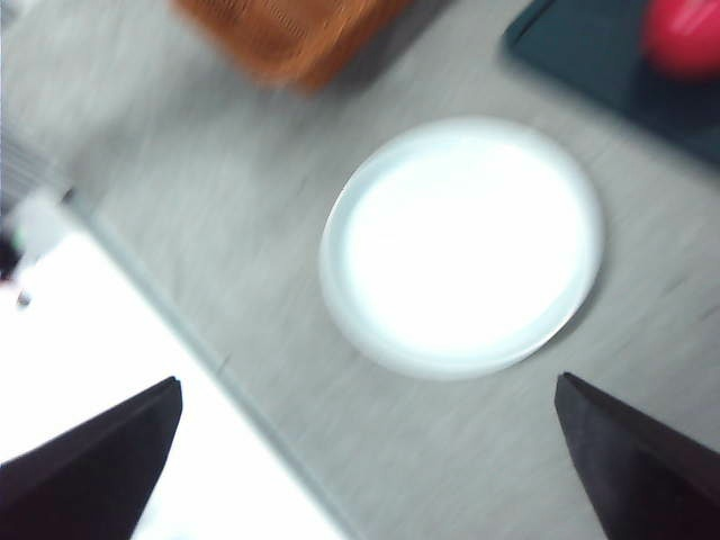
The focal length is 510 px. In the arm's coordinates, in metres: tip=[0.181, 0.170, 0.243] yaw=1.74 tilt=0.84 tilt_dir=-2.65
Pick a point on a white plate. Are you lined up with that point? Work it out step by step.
White plate: pixel (461, 250)
Spot straight below the gripper: (484, 453)
Error right in the picture ≈ -0.003 m
Error up in the picture ≈ 0.134 m
Picture right, in the arm's axes = (cos(yaw), sin(yaw)) = (cos(1.74), sin(1.74)) = (-0.168, 0.986)
Picture up, in the arm's axes = (-sin(yaw), cos(yaw)) = (-0.986, -0.168)
Move = error right × picture right + error up × picture up = -0.003 × (-0.168, 0.986) + 0.134 × (-0.986, -0.168) = (-0.132, -0.025) m
Goal = tip + move = (0.181, 0.170) + (-0.132, -0.025) = (0.049, 0.145) m
Distance to move = √((-0.132)² + (-0.025)²) = 0.134 m
Lined up (within 0.02 m)? 0.134 ≥ 0.02, so no
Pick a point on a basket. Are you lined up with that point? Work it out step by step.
Basket: pixel (278, 38)
Spot straight below the gripper: (484, 453)
Error right in the picture ≈ -0.157 m
Error up in the picture ≈ 0.365 m
Picture right, in the arm's axes = (cos(yaw), sin(yaw)) = (cos(1.74), sin(1.74)) = (-0.168, 0.986)
Picture up, in the arm's axes = (-sin(yaw), cos(yaw)) = (-0.986, -0.168)
Move = error right × picture right + error up × picture up = -0.157 × (-0.168, 0.986) + 0.365 × (-0.986, -0.168) = (-0.334, -0.216) m
Goal = tip + move = (0.181, 0.170) + (-0.334, -0.216) = (-0.153, -0.046) m
Distance to move = √((-0.334)² + (-0.216)²) = 0.398 m
Lined up (within 0.02 m)? 0.398 ≥ 0.02, so no
